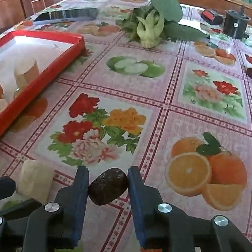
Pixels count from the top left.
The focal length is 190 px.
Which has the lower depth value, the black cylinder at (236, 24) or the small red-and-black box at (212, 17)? black cylinder
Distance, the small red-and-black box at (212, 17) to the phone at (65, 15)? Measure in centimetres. 37.7
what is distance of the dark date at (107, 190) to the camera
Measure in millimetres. 107
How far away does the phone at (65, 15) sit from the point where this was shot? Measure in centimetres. 41.8
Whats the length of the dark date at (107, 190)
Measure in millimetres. 27
